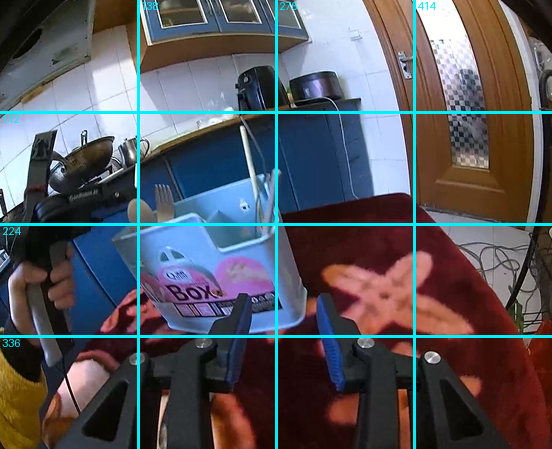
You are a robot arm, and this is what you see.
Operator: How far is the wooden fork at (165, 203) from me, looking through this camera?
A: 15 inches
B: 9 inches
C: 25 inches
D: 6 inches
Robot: B
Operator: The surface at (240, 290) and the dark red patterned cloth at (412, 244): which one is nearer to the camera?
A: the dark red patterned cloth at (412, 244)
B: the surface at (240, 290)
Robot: B
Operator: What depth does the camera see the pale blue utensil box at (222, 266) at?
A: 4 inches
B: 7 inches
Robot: B
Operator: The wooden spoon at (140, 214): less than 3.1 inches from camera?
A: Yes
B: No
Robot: B
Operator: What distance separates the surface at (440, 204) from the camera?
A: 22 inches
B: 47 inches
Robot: B
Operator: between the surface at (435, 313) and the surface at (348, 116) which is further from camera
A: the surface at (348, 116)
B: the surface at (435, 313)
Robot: A
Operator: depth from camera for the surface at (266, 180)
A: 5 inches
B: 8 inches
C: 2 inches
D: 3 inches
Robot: B
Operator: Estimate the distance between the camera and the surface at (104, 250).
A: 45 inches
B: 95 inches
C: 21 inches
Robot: C
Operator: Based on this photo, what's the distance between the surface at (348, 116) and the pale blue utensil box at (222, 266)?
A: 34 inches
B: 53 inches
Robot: B
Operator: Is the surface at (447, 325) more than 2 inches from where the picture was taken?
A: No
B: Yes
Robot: B
